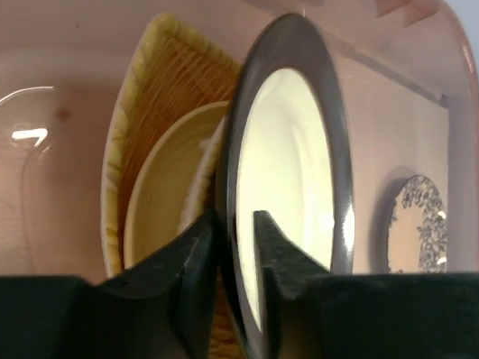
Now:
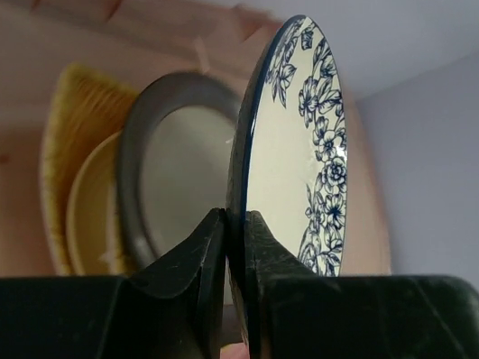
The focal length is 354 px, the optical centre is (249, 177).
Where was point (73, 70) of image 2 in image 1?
[163, 22]
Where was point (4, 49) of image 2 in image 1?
out of view
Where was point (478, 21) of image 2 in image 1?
out of view
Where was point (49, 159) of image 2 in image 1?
[116, 135]
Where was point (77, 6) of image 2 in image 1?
out of view
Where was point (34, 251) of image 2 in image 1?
[83, 227]
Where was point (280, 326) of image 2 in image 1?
on the gripper
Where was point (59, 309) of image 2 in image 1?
on the gripper
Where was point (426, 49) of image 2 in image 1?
out of view
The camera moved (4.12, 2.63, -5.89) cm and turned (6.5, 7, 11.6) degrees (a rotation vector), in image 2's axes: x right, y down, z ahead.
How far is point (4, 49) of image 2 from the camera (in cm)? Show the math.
In image 1: out of view, so can't triangulate
Depth ≈ 29.7 cm
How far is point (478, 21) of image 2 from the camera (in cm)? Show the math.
In image 1: out of view, so can't triangulate
Depth ≈ 54.9 cm
